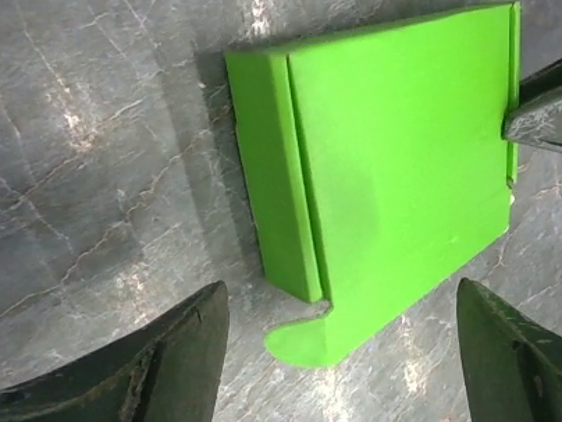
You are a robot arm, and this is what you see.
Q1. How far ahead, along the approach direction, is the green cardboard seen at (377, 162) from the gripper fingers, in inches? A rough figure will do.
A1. 2 inches.

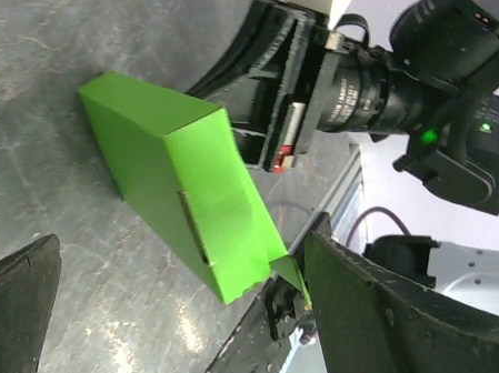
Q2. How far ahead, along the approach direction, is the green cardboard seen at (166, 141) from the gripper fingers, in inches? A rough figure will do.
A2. 1 inch.

